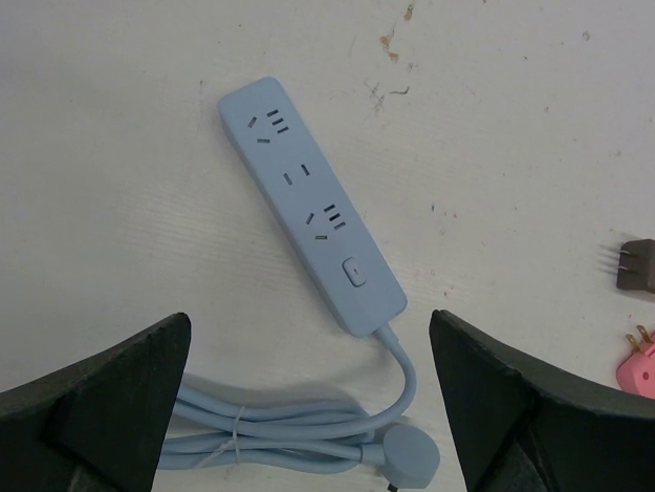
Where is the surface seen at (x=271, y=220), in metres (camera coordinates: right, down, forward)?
(-0.037, -0.017, 0.276)

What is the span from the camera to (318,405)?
0.818 ft

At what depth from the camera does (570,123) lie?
33.3 centimetres

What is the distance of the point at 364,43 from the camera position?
30.5cm

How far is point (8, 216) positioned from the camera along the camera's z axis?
9.68 inches

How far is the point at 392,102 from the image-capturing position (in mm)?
304

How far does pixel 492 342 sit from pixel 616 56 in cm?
37.3

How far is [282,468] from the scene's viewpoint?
0.772ft

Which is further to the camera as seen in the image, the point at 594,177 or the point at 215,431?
the point at 594,177

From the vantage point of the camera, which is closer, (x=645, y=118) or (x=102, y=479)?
(x=102, y=479)

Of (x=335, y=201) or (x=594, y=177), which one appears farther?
(x=594, y=177)

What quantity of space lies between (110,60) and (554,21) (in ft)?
1.15

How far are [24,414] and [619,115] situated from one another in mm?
432

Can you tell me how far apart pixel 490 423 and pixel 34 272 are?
26.3 cm

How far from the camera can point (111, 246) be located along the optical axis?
0.836 ft

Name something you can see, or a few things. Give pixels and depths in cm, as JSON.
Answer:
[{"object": "light blue power strip", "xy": [311, 206], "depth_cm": 25.5}]

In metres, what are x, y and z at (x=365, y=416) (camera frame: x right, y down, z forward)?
(0.023, 0.107, 0.252)

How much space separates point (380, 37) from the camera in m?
0.31
